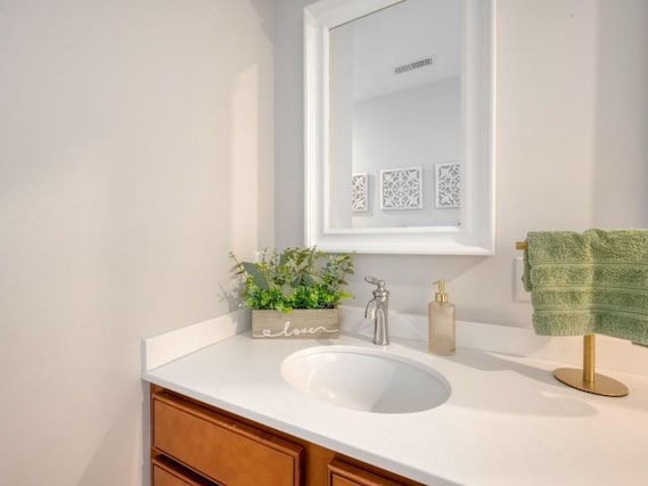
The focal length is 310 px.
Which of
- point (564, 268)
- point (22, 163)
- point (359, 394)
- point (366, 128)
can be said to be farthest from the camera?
point (366, 128)

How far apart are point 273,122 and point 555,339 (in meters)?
1.11

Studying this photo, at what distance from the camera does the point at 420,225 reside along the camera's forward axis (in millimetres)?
945

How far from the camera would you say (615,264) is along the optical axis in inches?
24.9

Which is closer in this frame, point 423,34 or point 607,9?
point 607,9

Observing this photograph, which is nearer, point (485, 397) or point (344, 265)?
point (485, 397)

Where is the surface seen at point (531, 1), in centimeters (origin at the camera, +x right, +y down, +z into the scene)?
(52, -61, 81)

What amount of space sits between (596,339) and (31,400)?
120 centimetres

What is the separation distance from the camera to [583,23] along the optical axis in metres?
0.75

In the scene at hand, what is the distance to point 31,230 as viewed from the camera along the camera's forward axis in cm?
55

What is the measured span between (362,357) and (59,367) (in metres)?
0.69

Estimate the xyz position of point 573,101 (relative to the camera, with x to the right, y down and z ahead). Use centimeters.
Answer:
(59, -34, 77)

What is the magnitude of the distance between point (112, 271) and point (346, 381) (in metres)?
0.65

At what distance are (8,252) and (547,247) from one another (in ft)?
3.37

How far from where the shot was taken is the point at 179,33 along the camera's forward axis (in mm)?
825

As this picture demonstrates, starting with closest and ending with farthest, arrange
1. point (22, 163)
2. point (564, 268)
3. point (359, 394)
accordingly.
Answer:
point (22, 163), point (564, 268), point (359, 394)

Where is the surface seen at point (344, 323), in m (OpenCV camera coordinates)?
(0.07, 0.27, 1.05)

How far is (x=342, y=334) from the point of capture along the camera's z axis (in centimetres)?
102

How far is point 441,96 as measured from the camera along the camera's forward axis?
0.91m

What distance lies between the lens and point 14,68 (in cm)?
53

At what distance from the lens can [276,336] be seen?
961mm

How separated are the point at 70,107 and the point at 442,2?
100cm

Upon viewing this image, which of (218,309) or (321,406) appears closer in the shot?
(321,406)
